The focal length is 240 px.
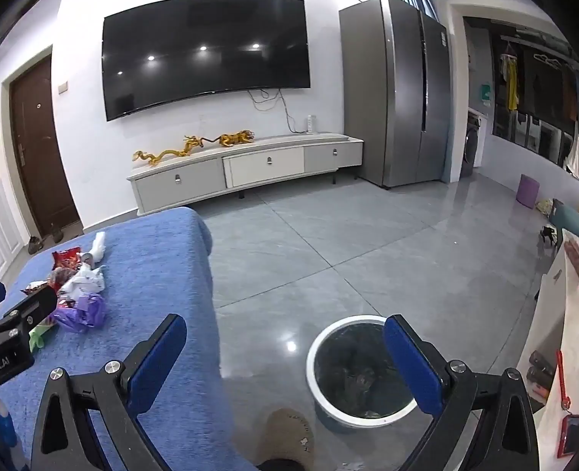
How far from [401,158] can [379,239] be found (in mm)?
871

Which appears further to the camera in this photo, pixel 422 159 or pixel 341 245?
pixel 422 159

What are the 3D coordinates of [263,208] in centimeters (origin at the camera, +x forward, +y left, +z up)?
(134.0, 14.9, 15.4)

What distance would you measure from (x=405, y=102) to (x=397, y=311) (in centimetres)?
141.3

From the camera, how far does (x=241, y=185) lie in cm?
152.9

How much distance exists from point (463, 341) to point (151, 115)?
210.6 cm

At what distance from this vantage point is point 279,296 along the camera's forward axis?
2.749 feet

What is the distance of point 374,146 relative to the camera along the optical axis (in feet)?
5.281

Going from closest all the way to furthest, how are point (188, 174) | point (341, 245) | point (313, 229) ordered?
point (341, 245)
point (313, 229)
point (188, 174)

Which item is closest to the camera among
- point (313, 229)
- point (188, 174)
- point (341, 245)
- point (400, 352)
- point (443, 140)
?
point (400, 352)

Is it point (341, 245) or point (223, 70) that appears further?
point (223, 70)

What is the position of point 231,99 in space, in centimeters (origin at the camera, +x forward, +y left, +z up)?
(141.0, 39.5, 95.9)

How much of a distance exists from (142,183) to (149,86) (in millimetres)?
657

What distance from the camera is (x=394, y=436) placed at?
40.5 cm

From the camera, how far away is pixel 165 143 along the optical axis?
142.7 cm

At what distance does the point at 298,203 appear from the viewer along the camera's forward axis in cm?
137.4

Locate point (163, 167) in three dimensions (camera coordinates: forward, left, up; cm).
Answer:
(127.1, 78.3, 43.7)

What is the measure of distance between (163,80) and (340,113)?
134.9cm

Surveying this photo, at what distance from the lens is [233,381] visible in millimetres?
575

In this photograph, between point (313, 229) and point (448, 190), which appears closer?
point (313, 229)

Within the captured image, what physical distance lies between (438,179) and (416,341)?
7.146 feet

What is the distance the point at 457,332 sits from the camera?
0.645 m

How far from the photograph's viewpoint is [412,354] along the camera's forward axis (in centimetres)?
7.9
